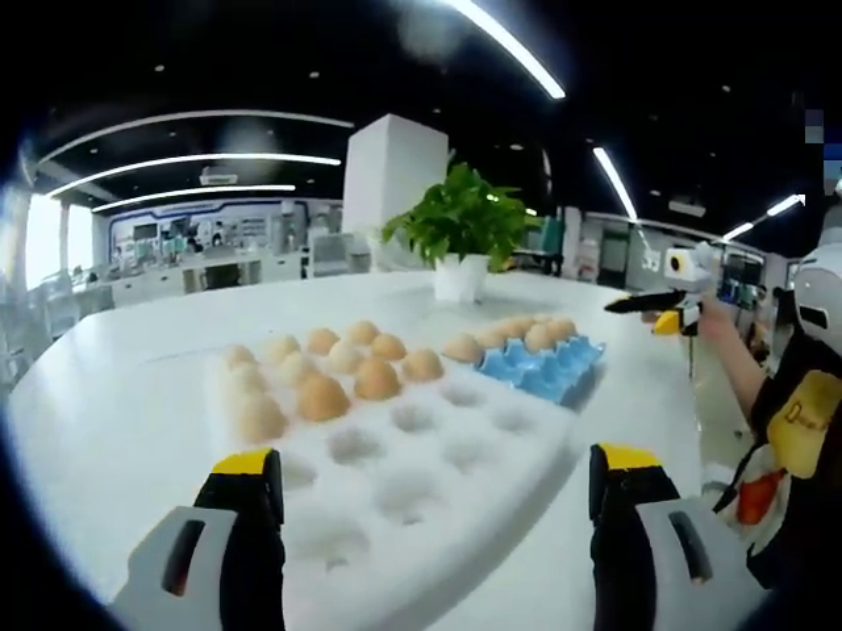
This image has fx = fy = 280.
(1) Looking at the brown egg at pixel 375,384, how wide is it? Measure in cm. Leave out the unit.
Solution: 3
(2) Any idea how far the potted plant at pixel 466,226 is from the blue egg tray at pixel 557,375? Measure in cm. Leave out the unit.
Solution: 42
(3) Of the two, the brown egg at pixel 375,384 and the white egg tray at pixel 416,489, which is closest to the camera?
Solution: white egg tray
